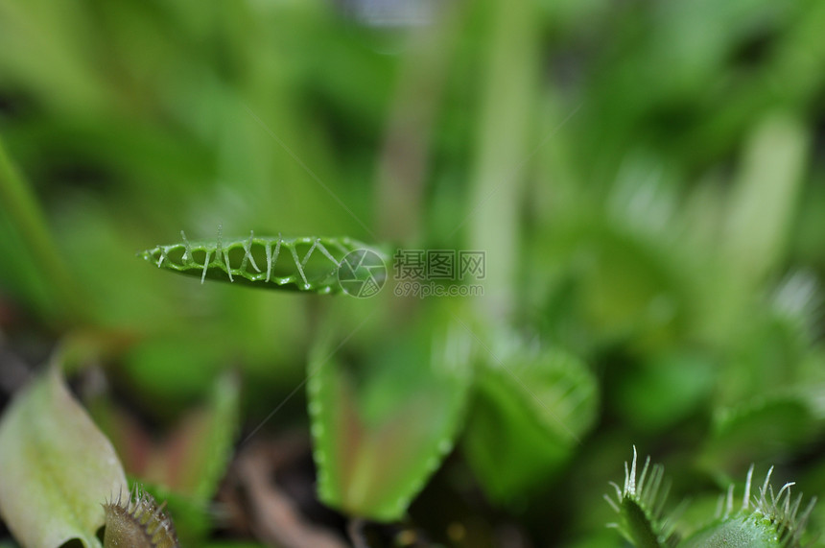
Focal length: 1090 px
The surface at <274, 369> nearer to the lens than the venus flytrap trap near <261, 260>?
no

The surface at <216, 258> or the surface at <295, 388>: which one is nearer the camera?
That's the surface at <216, 258>.

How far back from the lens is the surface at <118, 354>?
Roughly 14.1 cm from the viewpoint.

